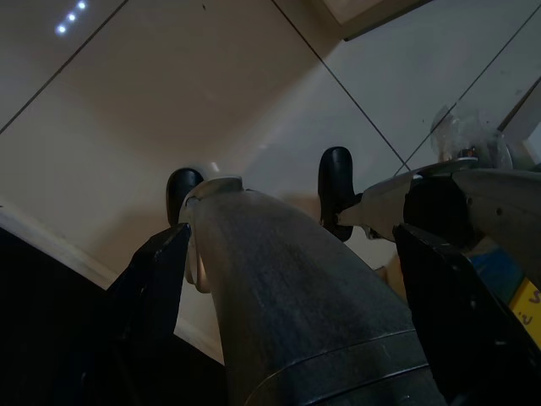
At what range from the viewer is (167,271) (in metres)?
0.09

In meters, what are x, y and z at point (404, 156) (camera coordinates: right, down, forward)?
(0.280, -0.096, 0.731)

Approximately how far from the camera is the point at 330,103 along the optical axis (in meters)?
0.66

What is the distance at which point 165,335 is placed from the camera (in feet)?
0.28

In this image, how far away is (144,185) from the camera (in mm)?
592

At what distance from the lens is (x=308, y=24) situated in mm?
617

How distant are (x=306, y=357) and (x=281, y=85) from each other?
0.59 metres

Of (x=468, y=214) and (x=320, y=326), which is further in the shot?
(x=468, y=214)

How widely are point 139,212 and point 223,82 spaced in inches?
10.68

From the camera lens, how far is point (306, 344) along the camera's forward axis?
10.5 cm

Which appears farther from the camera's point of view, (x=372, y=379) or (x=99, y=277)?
(x=99, y=277)

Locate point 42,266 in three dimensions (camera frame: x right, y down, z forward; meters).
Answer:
(-0.389, 0.111, 0.572)

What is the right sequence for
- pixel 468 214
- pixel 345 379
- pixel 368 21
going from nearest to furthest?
pixel 345 379, pixel 468 214, pixel 368 21

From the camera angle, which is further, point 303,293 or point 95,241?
point 95,241

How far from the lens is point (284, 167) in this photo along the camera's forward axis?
0.67m

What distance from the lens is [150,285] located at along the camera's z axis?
0.08 metres

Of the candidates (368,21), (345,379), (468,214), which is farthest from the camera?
(368,21)

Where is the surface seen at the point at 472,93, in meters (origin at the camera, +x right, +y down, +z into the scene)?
(0.435, -0.234, 0.742)

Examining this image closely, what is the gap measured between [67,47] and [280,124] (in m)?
0.36

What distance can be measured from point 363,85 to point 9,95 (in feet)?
1.97

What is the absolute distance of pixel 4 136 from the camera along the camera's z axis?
0.52 metres

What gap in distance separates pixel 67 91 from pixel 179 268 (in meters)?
0.56

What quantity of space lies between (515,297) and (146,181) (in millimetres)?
674
